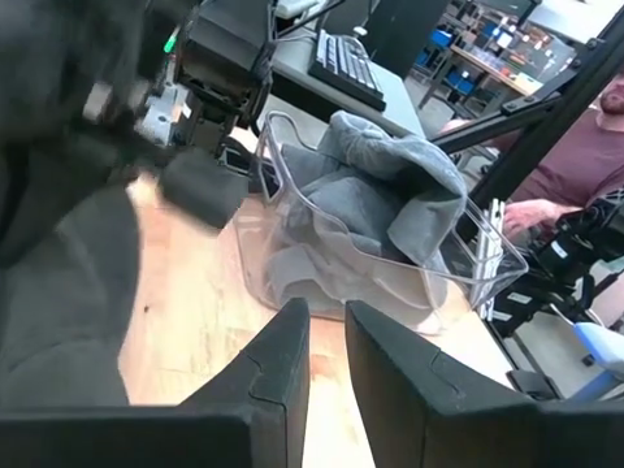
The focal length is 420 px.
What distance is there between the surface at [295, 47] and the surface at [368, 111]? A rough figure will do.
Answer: The distance is about 23 centimeters.
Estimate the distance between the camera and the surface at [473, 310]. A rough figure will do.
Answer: Around 52 centimeters.
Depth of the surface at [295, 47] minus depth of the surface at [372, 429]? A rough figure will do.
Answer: 77 centimeters more distance.
